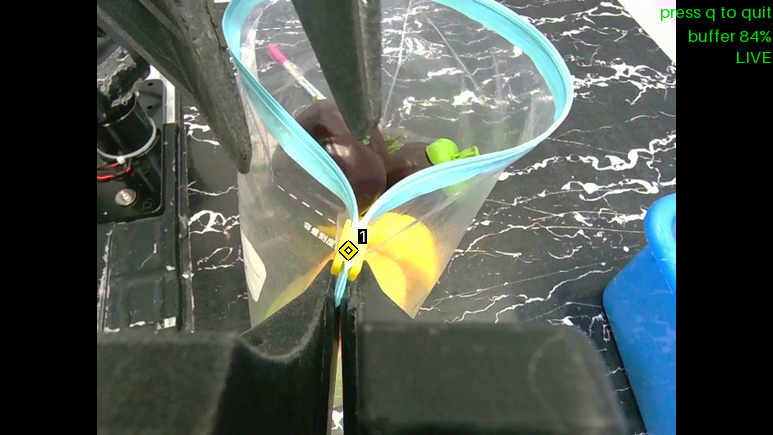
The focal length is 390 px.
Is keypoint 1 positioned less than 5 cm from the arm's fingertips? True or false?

True

